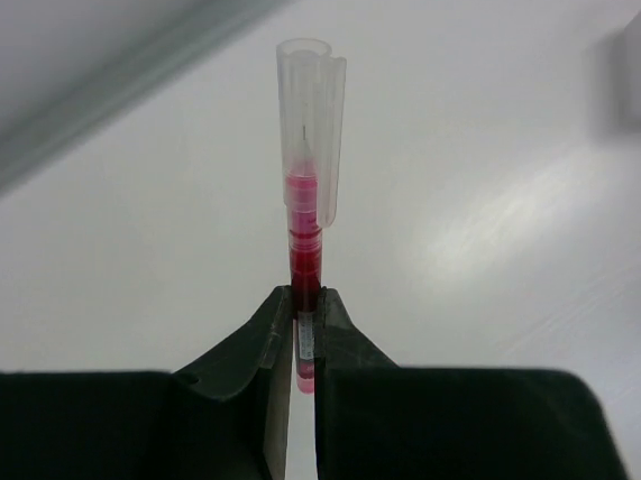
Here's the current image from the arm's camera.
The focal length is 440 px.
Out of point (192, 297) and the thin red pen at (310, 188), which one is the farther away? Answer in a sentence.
Point (192, 297) is the more distant one.
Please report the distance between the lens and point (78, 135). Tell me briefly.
Somewhere near 48.5 cm.
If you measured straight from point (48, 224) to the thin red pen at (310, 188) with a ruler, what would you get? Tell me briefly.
~44.2 cm
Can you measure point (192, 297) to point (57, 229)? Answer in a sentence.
I get 16.8 cm.
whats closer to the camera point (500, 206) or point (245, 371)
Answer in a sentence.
I'd say point (245, 371).
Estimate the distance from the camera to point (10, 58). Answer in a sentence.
Point (10, 58) sits about 41.2 cm away.
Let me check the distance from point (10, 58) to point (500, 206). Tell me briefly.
Somewhere around 47.8 cm.
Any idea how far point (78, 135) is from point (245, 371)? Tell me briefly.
Somewhere around 50.0 cm.
